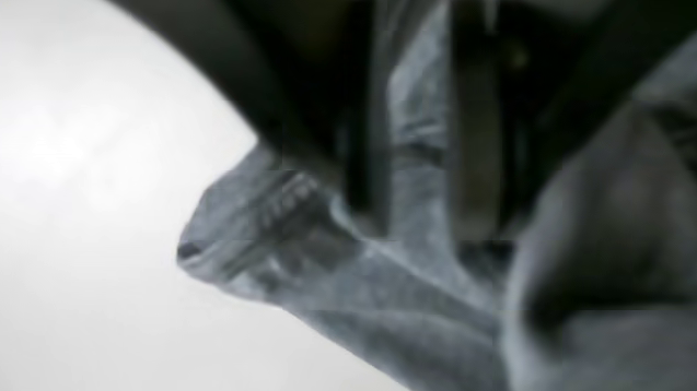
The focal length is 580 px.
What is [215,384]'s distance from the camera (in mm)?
284

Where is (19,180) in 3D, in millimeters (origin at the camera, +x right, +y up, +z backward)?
(-152, 8, -299)

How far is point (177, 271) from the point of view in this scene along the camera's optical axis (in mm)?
282

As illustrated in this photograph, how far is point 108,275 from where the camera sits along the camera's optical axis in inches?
11.53

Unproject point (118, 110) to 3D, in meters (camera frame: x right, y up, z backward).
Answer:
(-0.104, 0.039, -0.281)

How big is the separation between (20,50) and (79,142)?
0.051 metres

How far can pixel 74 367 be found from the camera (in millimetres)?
303

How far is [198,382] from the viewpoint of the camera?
286 millimetres

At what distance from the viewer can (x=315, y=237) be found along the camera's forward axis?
230 millimetres

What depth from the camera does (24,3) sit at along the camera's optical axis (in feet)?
0.943

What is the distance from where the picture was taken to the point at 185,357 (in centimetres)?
28.6

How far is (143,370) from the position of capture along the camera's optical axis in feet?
0.961

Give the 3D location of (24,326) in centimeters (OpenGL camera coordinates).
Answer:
(-15.0, -6.0, -30.8)
